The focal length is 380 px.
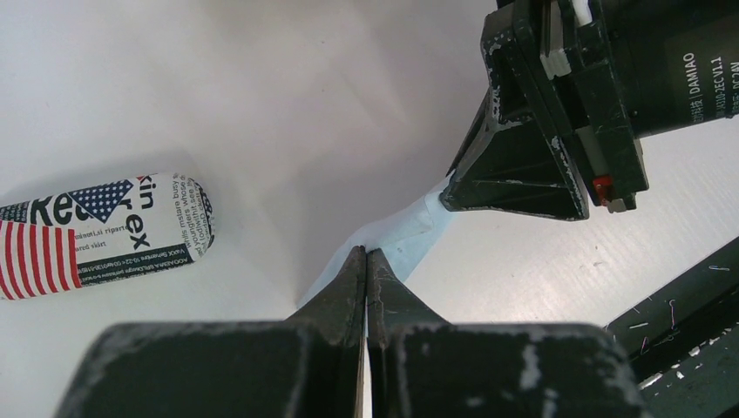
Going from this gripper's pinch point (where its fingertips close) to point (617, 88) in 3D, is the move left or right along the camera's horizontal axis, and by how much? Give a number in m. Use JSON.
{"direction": "right", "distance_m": 0.079}

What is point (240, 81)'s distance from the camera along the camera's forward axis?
0.254 meters

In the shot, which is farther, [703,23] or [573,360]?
[703,23]

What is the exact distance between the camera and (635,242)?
0.235m

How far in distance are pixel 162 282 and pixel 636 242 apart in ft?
1.027

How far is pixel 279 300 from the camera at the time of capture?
250 mm

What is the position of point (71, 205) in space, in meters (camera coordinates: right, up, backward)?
(-0.178, 0.004, -0.220)

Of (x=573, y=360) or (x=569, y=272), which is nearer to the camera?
(x=573, y=360)

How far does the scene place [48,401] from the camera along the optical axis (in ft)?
0.856

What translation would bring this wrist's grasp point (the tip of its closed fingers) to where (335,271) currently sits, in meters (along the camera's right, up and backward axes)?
(-0.021, -0.021, -0.092)

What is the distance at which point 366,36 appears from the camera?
248 millimetres

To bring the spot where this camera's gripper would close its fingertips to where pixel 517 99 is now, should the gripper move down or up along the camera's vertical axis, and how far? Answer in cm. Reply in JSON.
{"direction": "up", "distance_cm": 6.0}

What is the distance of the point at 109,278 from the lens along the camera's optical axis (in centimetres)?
22.9

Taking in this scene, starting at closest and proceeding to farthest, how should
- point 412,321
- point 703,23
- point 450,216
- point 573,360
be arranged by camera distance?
point 573,360 < point 412,321 < point 703,23 < point 450,216

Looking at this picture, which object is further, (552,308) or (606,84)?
(552,308)

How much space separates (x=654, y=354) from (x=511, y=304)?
0.324 feet

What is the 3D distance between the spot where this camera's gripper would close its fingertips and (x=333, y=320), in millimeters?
72

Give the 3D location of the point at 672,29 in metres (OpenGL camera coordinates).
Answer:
(0.094, 0.058, -0.117)

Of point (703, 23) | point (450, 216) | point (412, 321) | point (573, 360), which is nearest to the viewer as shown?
point (573, 360)

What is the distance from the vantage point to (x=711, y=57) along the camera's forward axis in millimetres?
114

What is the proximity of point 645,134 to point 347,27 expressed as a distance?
187 mm

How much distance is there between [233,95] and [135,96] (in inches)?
2.78

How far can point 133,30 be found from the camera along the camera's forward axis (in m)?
0.260

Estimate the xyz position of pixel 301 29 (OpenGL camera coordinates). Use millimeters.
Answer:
(-47, 123, -251)

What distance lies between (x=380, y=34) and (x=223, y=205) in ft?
0.510

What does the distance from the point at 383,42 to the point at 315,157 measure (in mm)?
88

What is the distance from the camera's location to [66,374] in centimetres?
26.0
